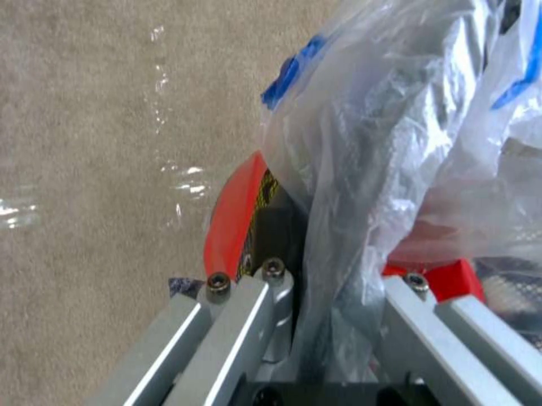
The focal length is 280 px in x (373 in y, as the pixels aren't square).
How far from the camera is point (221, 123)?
0.468m

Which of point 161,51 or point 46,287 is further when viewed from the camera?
point 161,51

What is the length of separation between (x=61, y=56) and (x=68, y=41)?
0.76 inches

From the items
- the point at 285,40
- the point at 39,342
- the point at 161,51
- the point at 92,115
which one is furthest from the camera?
the point at 285,40

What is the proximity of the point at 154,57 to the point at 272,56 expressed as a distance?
8.40 inches

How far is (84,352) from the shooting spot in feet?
1.166

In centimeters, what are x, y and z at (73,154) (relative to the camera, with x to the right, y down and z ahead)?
(-27.1, -5.0, 37.6)

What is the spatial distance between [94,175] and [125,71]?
5.04 inches

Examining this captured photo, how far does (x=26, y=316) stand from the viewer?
33.9 cm

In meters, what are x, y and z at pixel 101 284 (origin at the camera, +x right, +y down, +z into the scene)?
(-0.229, 0.084, 0.372)

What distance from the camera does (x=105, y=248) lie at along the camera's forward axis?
14.92 inches

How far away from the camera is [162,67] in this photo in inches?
17.32

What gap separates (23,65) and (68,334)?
0.274 meters

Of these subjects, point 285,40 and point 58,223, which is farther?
point 285,40

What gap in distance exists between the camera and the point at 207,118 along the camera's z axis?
45.9 centimetres

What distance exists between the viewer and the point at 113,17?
41.8 cm

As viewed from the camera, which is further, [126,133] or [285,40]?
[285,40]

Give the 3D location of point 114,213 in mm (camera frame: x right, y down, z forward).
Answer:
(-220, 12, 388)

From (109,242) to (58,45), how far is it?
0.724 feet

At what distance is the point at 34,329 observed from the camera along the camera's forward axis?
34.0cm

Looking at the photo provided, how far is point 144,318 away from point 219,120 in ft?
0.842

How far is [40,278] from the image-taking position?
348mm

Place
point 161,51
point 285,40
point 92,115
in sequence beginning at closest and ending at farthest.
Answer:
1. point 92,115
2. point 161,51
3. point 285,40
